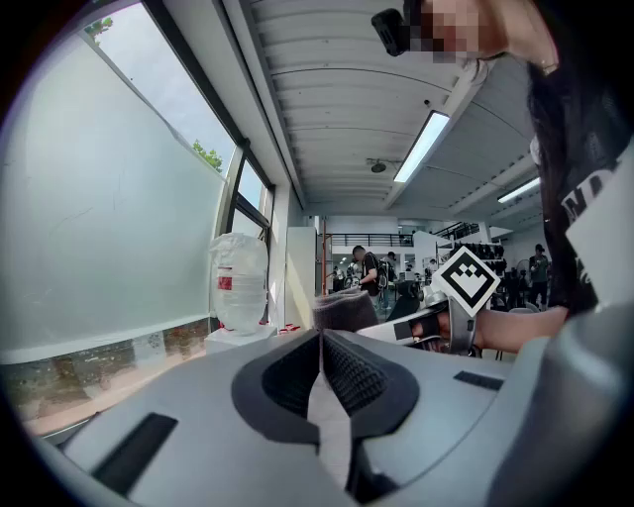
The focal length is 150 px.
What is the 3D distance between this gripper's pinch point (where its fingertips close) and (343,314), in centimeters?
8.3

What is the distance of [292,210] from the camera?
2468 mm

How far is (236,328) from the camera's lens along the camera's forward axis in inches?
24.12

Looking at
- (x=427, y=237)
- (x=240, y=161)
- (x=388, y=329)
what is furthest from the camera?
(x=427, y=237)

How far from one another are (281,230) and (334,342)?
2.176 metres

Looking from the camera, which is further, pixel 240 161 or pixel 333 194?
pixel 333 194

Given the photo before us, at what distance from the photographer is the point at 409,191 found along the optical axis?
270.5cm

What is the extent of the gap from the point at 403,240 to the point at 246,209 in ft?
12.159

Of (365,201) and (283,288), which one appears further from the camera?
(365,201)

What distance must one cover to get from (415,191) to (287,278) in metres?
3.020

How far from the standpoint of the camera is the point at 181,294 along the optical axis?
2.619ft

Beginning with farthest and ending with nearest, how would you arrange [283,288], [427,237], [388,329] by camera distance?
1. [427,237]
2. [283,288]
3. [388,329]

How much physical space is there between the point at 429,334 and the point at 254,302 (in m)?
0.675

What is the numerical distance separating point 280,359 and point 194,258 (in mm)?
1260

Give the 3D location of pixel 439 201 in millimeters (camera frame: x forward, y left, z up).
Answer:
(2875, -2847, 1304)

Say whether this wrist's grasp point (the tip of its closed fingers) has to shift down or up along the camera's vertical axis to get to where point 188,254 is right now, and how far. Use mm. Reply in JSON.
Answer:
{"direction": "up", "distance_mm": 64}

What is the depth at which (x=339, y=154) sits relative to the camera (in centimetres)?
196.8

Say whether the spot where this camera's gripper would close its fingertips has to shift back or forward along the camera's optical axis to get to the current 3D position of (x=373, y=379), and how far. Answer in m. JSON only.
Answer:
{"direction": "back", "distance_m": 0.054}

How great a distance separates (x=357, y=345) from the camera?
3.29 inches

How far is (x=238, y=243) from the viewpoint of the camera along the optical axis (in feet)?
2.089

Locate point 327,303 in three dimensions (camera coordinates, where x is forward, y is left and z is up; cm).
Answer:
(18.9, -1.1, -6.1)

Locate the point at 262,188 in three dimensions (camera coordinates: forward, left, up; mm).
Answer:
(2158, 896, 1069)

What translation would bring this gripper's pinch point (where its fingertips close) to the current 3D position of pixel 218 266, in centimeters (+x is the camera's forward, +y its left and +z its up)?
(51.0, 47.5, 0.5)

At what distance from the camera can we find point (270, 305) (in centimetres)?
198.6

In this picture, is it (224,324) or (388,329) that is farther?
(224,324)

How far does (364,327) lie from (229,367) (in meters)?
0.178

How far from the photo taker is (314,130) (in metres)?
1.547
